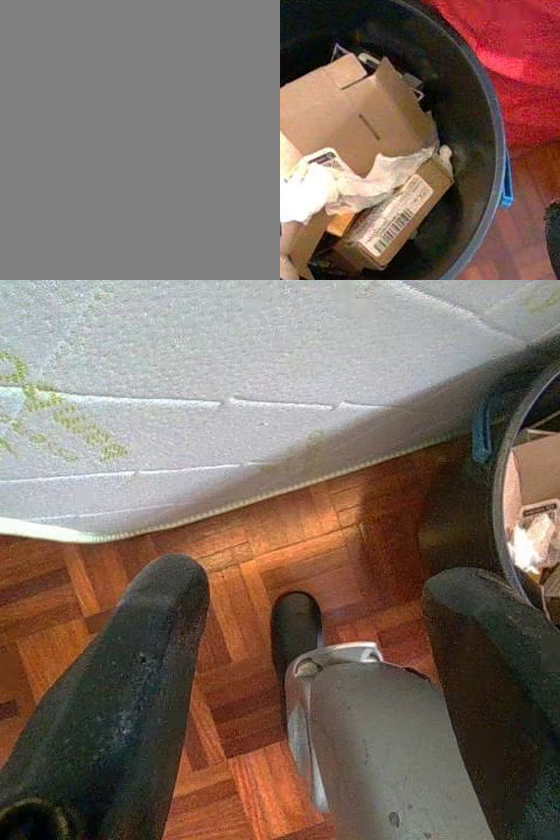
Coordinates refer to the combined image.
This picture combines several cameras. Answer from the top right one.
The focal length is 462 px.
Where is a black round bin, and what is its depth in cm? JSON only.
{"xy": [327, 148], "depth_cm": 48.8}
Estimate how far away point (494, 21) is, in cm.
34.2
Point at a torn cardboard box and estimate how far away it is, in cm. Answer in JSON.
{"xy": [322, 124], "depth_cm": 47.2}
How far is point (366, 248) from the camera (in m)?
0.490
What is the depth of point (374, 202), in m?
0.518
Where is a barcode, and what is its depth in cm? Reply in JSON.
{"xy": [393, 234], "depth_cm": 49.8}
